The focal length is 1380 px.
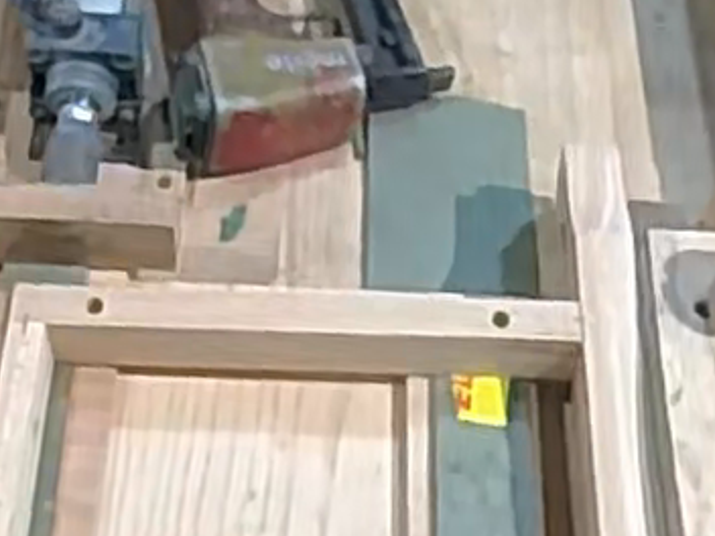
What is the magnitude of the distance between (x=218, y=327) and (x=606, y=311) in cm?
18.5

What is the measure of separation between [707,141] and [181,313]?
33.4cm

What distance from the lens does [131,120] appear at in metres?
0.76

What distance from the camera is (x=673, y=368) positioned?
25.58 inches

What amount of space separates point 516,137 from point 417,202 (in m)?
0.07

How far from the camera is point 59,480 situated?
653 millimetres

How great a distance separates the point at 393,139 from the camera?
31.06 inches

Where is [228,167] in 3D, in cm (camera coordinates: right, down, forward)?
(-7.0, -5.5, 74.2)

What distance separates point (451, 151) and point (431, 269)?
7.6 centimetres

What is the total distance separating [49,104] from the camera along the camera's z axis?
2.385 feet

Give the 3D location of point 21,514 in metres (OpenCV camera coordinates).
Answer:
(-0.148, 0.108, 0.616)

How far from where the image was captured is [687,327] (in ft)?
2.16

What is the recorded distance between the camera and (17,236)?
0.68 m

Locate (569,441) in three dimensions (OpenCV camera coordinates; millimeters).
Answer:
(103, 84, 694)

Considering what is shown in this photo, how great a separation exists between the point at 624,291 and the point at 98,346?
10.11 inches

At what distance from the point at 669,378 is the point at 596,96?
229 mm

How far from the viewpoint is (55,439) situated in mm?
661

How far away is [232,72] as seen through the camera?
0.73 meters
